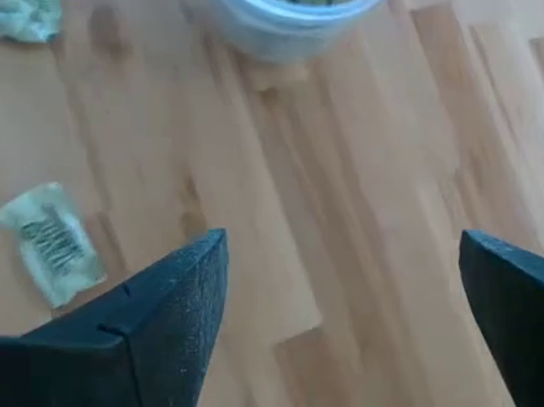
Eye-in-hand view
Operator: How long does the pale green sachet at (64, 268) measure from end to end?
[A] 112 millimeters
[B] 30 millimeters
[C] 58 millimeters
[D] 216 millimeters
Robot: [C] 58 millimeters
